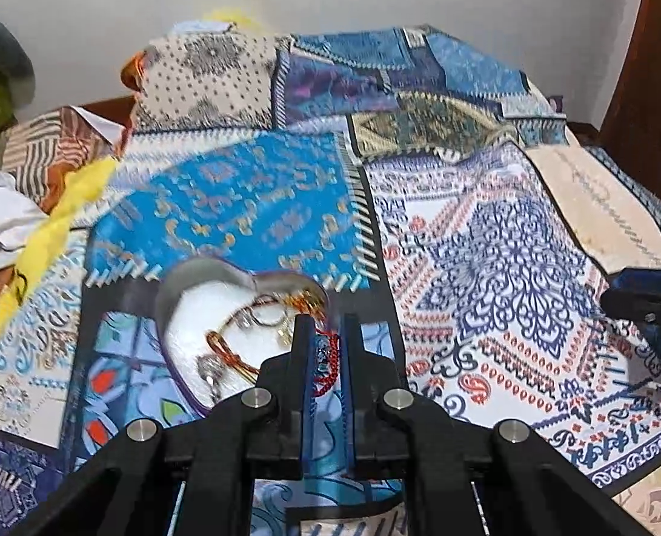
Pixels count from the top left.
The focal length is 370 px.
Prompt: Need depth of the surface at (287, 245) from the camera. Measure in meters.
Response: 0.278 m

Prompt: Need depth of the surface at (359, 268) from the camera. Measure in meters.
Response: 0.267 m

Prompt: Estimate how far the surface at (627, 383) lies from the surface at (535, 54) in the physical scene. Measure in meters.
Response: 1.888 m

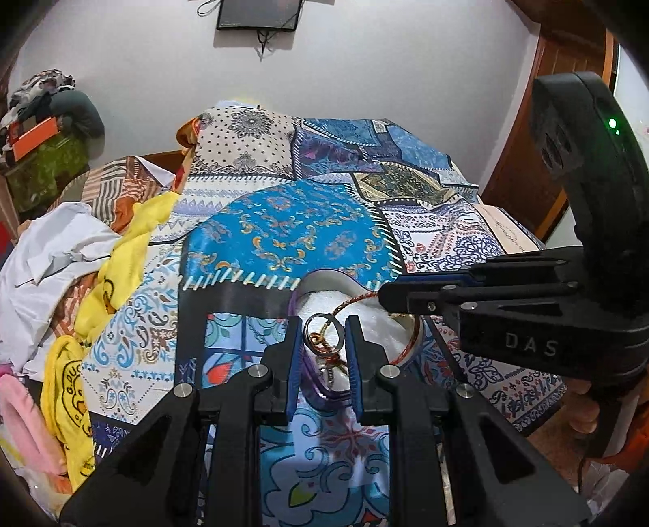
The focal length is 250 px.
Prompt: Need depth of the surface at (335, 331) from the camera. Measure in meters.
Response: 0.169 m

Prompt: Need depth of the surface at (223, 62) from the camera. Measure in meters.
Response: 0.902 m

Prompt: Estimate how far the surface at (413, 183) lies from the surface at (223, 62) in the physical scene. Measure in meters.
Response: 1.196 m

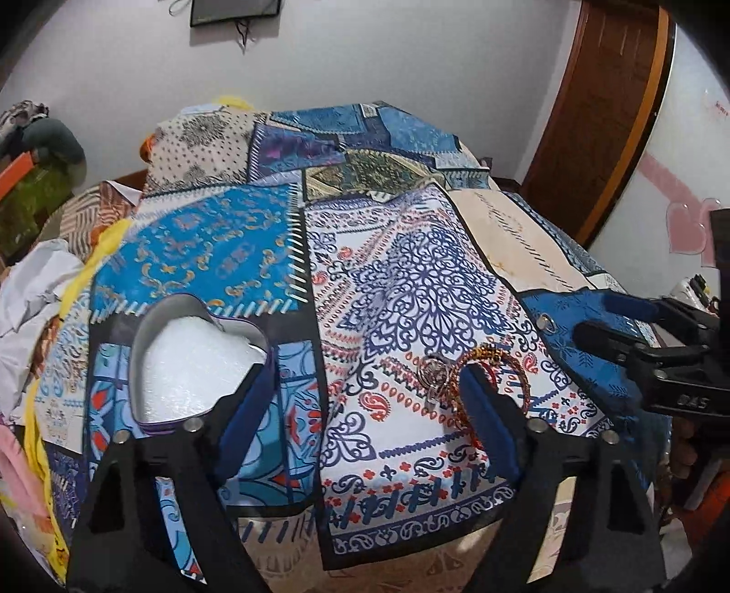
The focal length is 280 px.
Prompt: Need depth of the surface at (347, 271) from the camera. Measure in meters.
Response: 0.252 m

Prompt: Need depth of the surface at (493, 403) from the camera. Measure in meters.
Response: 0.083 m

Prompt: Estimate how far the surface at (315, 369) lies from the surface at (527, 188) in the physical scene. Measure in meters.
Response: 2.336 m

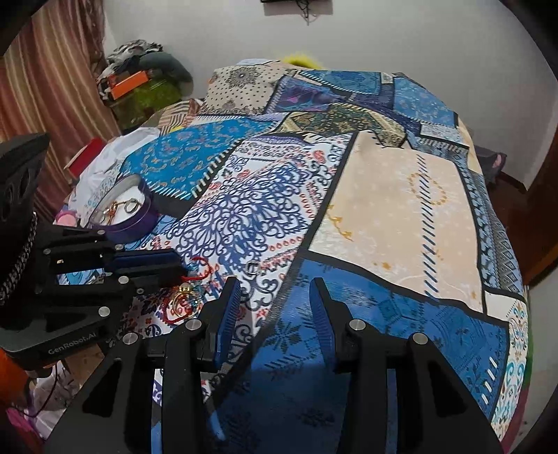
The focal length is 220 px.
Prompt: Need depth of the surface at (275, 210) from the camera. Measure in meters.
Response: 0.172 m

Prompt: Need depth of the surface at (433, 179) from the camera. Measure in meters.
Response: 0.211 m

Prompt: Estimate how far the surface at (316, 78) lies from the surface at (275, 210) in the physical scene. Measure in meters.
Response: 0.603 m

